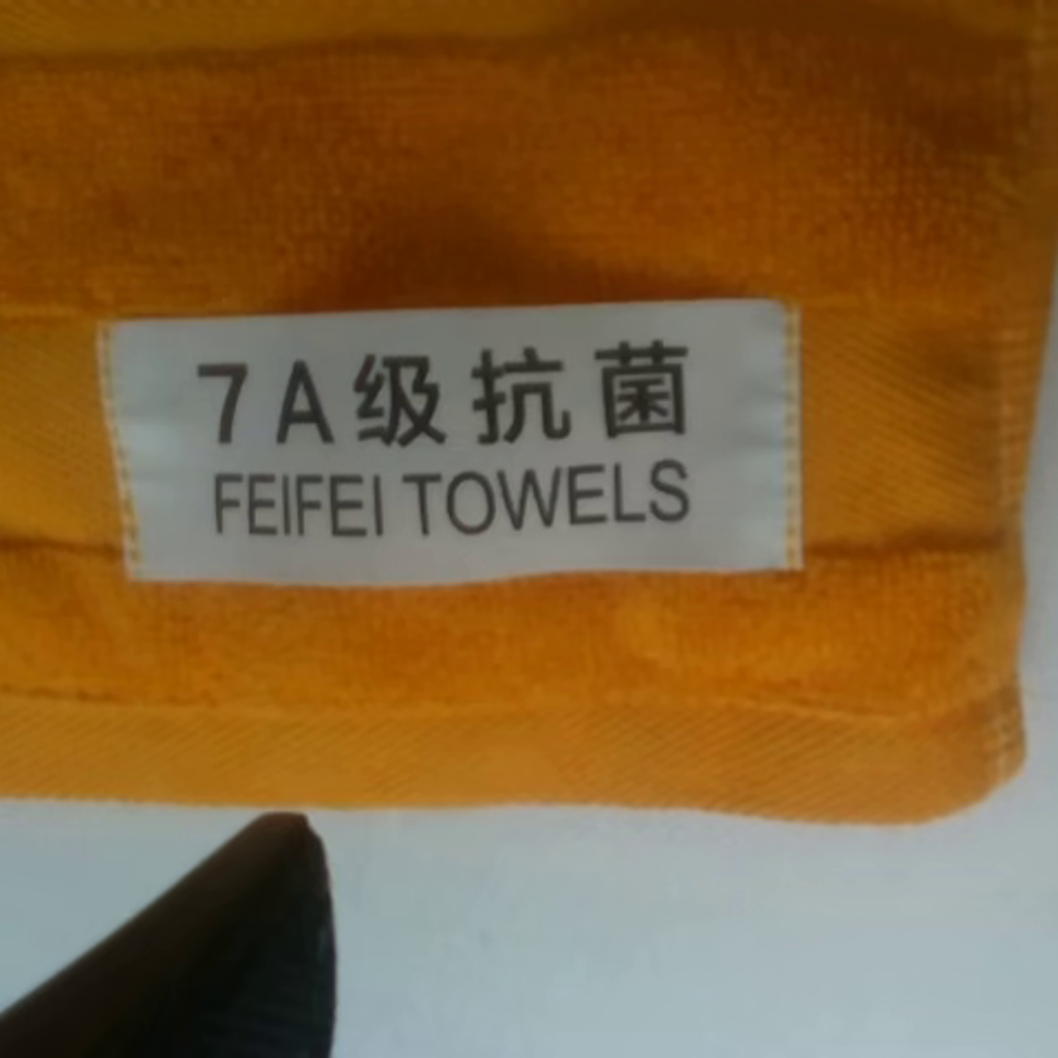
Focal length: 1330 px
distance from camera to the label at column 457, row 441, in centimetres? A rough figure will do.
15 centimetres.
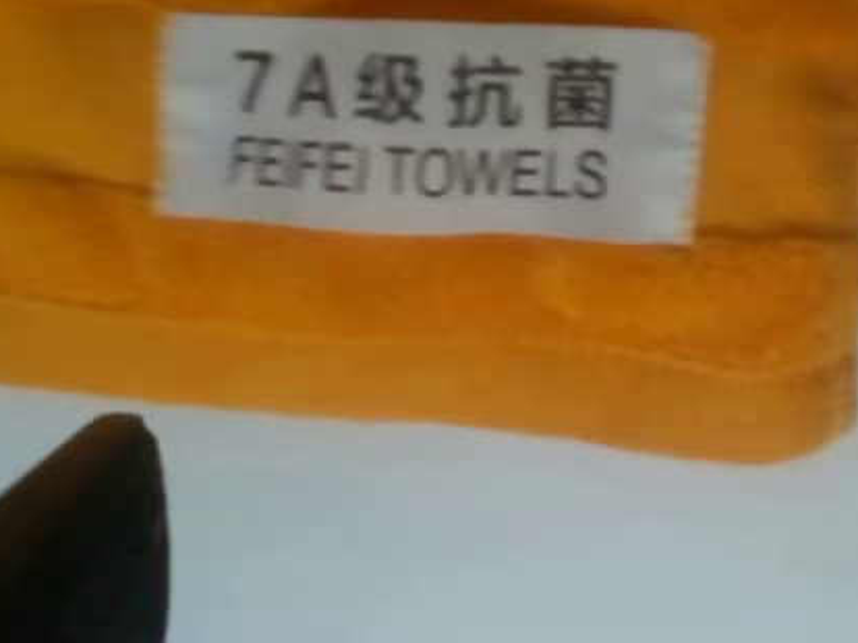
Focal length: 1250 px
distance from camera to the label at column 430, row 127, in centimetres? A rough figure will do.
18 centimetres.
